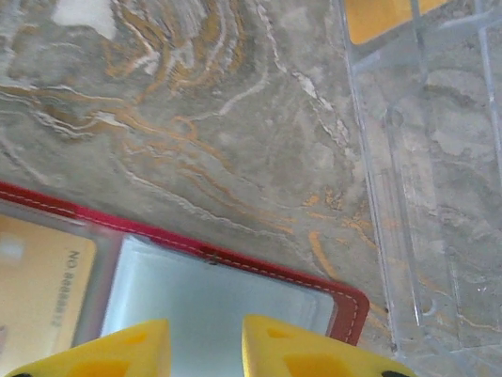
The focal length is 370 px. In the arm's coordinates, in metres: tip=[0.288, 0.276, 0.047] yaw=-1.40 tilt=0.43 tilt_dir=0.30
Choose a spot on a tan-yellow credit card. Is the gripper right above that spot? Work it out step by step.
Tan-yellow credit card: pixel (1, 290)
Spot straight below the gripper: (210, 300)
Gap right in the picture ≈ -0.069 m
Gap up in the picture ≈ 0.006 m
Picture right, in the arm's axes = (cos(yaw), sin(yaw)) = (cos(-1.40), sin(-1.40)) = (0.170, -0.985)
Picture up, in the arm's axes = (-sin(yaw), cos(yaw)) = (0.985, 0.170)
Move = gap right · picture right + gap up · picture up = -0.069 · (0.170, -0.985) + 0.006 · (0.985, 0.170) = (-0.006, 0.069) m
Goal = tip + move = (0.288, 0.276) + (-0.006, 0.069) = (0.282, 0.345) m
Distance to move = √((-0.006)² + 0.069²) = 0.069 m
Lined up (within 0.02 m)? 0.069 ≥ 0.02, so no
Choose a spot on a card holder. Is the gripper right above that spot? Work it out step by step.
Card holder: pixel (28, 274)
Spot straight below the gripper: (210, 300)
Gap right in the picture ≈ -0.060 m
Gap up in the picture ≈ 0.010 m
Picture right, in the arm's axes = (cos(yaw), sin(yaw)) = (cos(-1.40), sin(-1.40)) = (0.170, -0.985)
Picture up, in the arm's axes = (-sin(yaw), cos(yaw)) = (0.985, 0.170)
Move = gap right · picture right + gap up · picture up = -0.060 · (0.170, -0.985) + 0.010 · (0.985, 0.170) = (0.000, 0.061) m
Goal = tip + move = (0.288, 0.276) + (0.000, 0.061) = (0.288, 0.337) m
Distance to move = √(0.000² + 0.061²) = 0.061 m
Lined up (within 0.02 m)? 0.061 ≥ 0.02, so no
